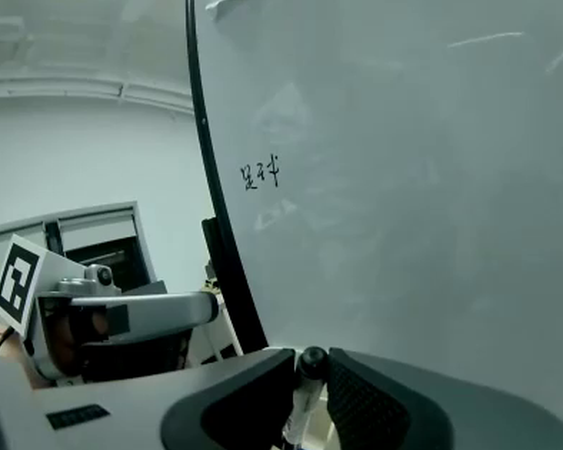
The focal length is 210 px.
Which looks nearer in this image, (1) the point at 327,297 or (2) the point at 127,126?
(1) the point at 327,297

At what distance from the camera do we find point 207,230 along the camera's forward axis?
0.254 m

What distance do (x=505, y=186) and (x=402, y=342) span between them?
0.468ft

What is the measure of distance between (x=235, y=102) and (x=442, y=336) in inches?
11.56

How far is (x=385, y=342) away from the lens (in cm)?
15.5

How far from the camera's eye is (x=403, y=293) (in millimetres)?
143

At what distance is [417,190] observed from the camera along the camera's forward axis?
5.14 inches

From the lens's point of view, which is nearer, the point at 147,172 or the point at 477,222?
the point at 477,222

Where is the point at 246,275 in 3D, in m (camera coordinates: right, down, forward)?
(-0.040, 0.056, 0.241)

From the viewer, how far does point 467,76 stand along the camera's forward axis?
98 millimetres

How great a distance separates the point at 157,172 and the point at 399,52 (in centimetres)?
251.1

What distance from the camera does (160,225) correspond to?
2087mm

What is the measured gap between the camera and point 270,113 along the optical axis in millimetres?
194

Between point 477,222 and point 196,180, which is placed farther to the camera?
point 196,180

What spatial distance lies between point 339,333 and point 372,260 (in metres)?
0.080

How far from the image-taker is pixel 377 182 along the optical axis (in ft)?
0.482

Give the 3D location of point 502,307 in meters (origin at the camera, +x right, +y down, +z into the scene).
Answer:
(0.155, 0.057, 0.098)

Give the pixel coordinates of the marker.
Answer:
(303, 413)
